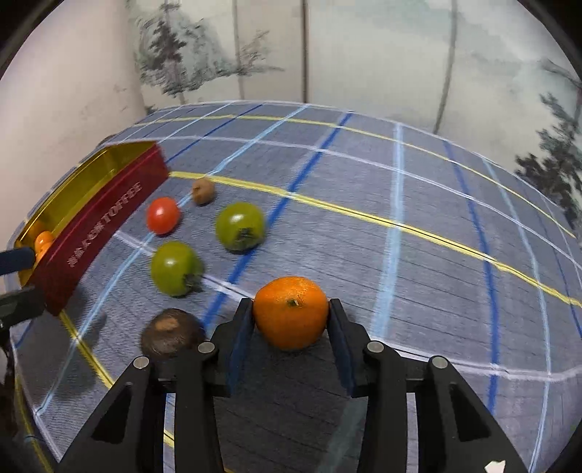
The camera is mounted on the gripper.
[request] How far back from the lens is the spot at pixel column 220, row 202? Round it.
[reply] It's roughly 21 centimetres from the lens.
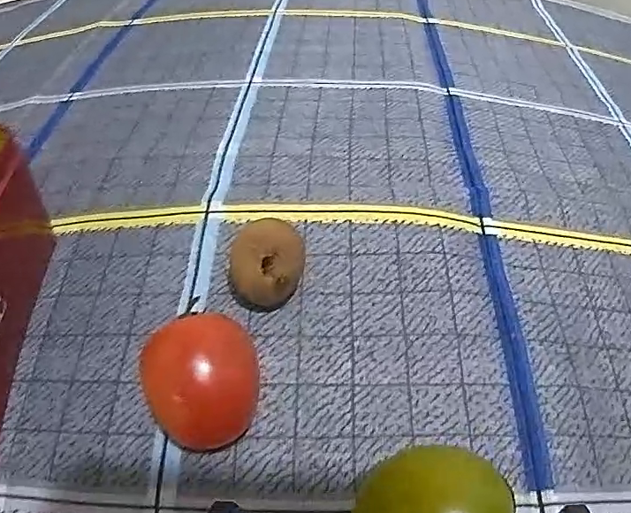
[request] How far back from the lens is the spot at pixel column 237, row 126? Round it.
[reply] It's roughly 25 centimetres from the lens.
